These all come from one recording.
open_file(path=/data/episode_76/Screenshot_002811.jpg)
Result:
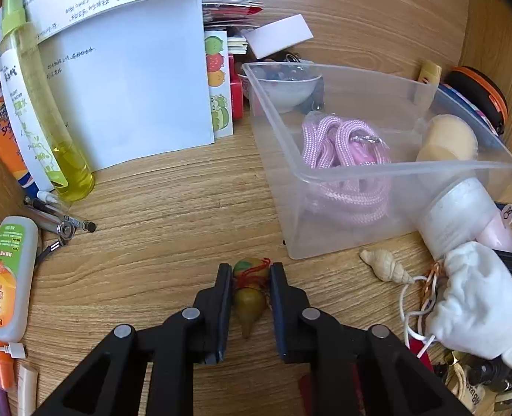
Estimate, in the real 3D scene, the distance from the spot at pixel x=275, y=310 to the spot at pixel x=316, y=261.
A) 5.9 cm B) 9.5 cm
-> A
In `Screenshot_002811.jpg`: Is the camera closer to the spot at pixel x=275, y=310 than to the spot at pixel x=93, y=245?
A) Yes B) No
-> A
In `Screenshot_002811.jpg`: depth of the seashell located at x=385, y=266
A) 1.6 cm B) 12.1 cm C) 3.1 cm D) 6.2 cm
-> B
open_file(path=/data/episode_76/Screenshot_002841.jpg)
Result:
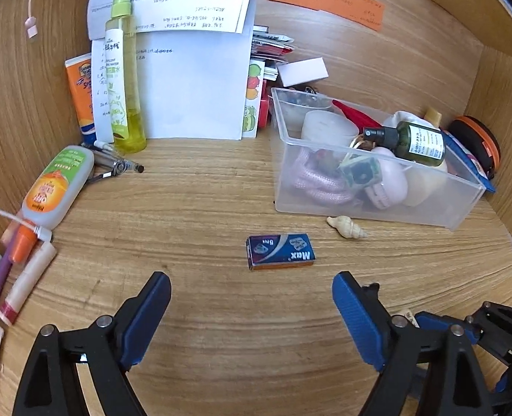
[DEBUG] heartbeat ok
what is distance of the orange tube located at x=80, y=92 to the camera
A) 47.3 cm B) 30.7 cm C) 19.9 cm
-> C
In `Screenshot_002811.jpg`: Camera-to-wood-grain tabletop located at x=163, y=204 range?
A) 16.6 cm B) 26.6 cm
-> A
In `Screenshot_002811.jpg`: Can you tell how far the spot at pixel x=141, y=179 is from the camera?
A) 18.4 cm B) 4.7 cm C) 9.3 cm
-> A
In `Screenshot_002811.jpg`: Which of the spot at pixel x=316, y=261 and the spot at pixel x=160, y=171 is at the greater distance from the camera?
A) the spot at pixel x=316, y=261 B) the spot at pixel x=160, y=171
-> B
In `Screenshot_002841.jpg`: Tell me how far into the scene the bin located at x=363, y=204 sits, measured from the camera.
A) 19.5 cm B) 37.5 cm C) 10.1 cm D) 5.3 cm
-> A
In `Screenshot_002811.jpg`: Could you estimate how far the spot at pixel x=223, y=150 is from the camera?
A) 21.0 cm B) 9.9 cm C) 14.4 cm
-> A
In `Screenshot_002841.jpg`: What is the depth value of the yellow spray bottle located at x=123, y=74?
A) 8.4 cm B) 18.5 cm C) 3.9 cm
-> B
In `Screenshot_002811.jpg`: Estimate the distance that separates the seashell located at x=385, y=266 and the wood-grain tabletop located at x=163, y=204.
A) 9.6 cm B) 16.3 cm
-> B
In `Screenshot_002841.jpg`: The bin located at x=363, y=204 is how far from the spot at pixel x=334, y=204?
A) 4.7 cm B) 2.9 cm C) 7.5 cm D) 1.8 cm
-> B
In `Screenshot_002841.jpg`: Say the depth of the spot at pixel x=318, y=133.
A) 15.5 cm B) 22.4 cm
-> B
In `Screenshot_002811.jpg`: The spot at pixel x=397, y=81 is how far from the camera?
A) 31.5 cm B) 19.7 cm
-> B
